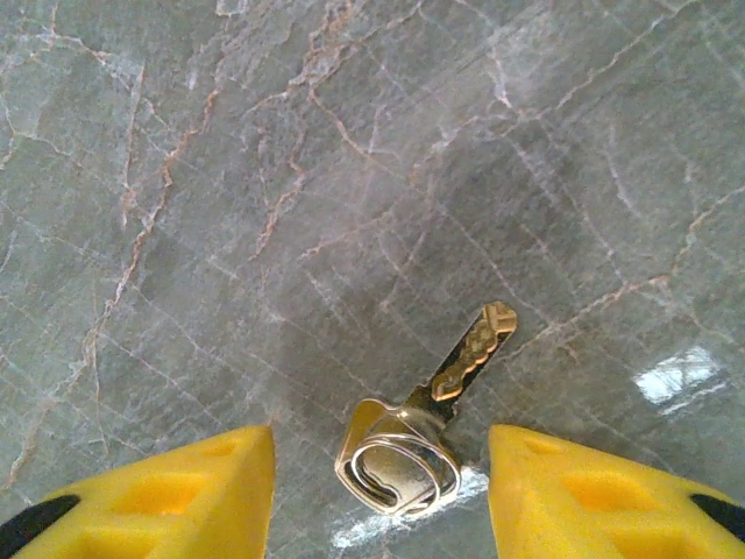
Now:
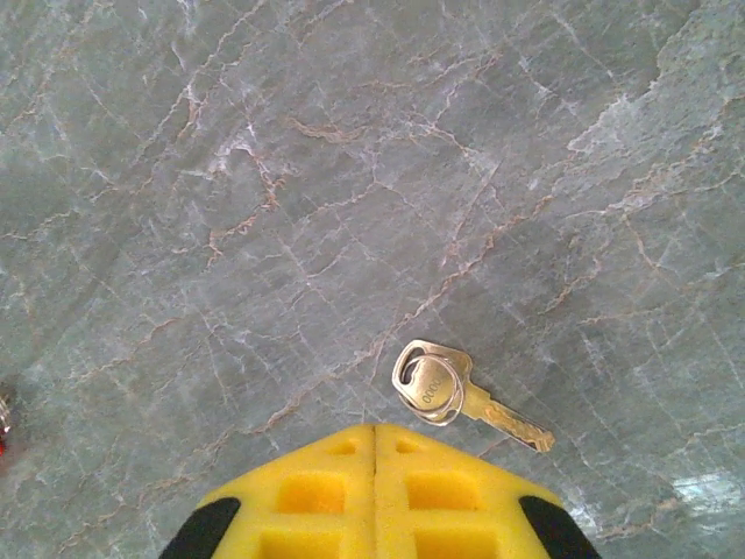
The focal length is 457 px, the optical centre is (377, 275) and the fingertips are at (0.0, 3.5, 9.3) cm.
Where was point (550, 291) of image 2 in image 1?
[254, 225]
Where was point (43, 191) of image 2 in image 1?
out of view
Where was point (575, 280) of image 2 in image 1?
[278, 201]
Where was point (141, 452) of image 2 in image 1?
out of view
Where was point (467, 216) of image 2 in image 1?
[130, 149]
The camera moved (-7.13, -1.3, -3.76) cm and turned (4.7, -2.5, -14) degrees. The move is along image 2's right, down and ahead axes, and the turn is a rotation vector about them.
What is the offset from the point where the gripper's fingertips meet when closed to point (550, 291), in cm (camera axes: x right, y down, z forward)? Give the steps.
Match in image 1: (254, 225)
Lens distortion: small
Without the rotation = (254, 225) rotated by (-4.7, 2.5, 14) degrees = (287, 237)
Parallax in x = 287 - 550 = -263 px
Pixels from centre = 287 - 377 = -90 px
Depth = (focal length · move right - pixels from centre · move ahead) / parallax = (457 · (-7.13) - (-90) · (-3.76)) / (-263) = (-3258.41 - 338.4) / (-263) = -3596.81 / (-263) = 13.7 cm
Right of the camera = (x - centre x) · depth / focal length = (550 - 377) · 13.7 / 457 = 5.2 cm
Down from the camera = (y - centre y) · depth / focal length = (291 - 275) · 13.7 / 457 = 0.5 cm
From the fingertips = (right, down, depth) - fingertips = (5.2, 0.5, 13.7) - (0.0, 3.5, 9.3) = (5.2, -3.0, 4.4) cm
Would the fingertips close on that exact spot? no
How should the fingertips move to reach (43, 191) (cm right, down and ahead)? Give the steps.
Match in image 1: out of view, so can't triangulate
Depth ≈ 20.1 cm
Right of the camera ≈ -14.9 cm
Down from the camera ≈ -3.8 cm
From the fingertips = (right, down, depth) - fingertips = (-14.9, -3.8, 20.1) - (0.0, 3.5, 9.3) = (-14.9, -7.3, 10.8) cm
Would the fingertips close on that exact spot? no
